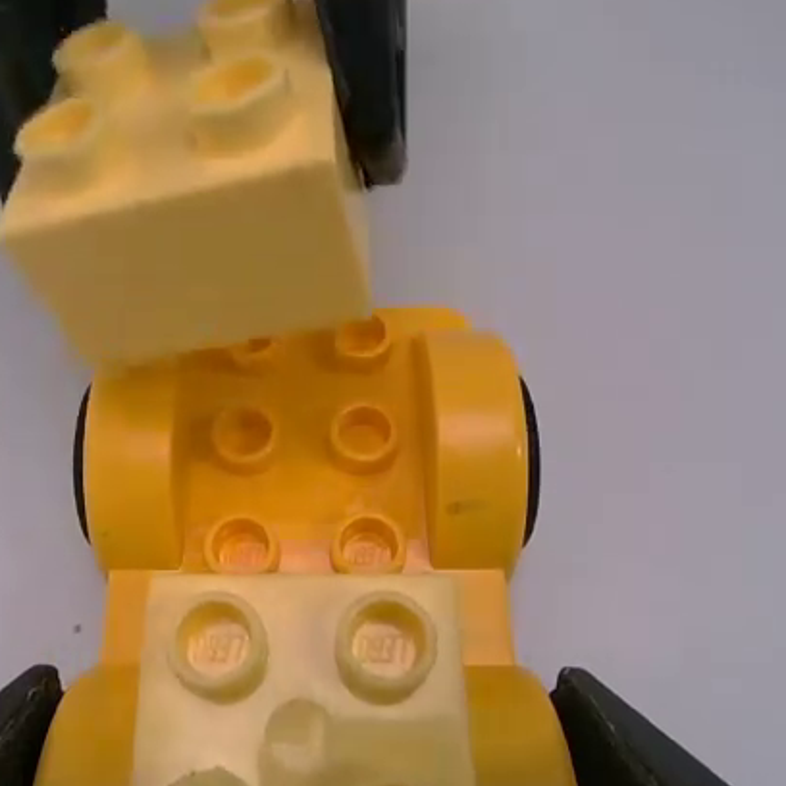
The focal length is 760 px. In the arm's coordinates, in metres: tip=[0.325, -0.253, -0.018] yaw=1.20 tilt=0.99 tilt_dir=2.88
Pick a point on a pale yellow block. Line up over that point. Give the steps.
Pale yellow block: at (299, 733)
Where the gripper would land: (299, 711)
Offset right in the image ≈ 0.005 m
Offset up in the image ≈ -0.007 m
Image right, in the arm's axes = (cos(yaw), sin(yaw)) = (cos(1.20), sin(1.20)) = (0.362, 0.932)
Image up, in the arm's axes = (-sin(yaw), cos(yaw)) = (-0.932, 0.362)
Move = offset right · image right + offset up · image up = 0.005 · (0.362, 0.932) + (-0.007) · (-0.932, 0.362) = (0.008, 0.002) m
Target = tip + move = (0.325, -0.253) + (0.008, 0.002) = (0.333, -0.251) m
Distance to move = √(0.008² + 0.002²) = 0.008 m
Lined up to begin with (within 0.02 m)? 0.008 < 0.02, so yes
